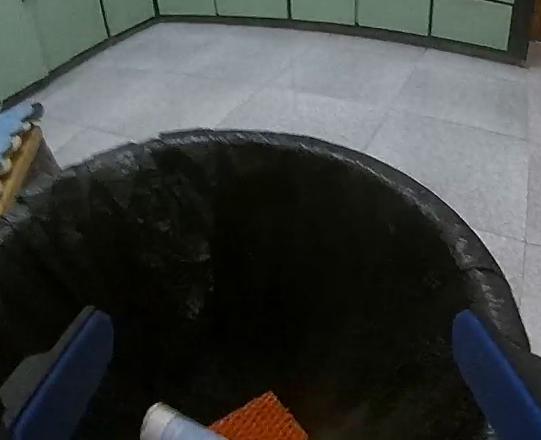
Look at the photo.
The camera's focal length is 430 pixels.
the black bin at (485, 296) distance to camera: 18.8cm
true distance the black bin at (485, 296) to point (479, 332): 11.2cm
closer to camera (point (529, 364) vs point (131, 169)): point (529, 364)
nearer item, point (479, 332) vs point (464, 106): point (479, 332)
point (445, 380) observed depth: 20.9cm
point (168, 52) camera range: 195.1cm
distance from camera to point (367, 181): 26.9cm
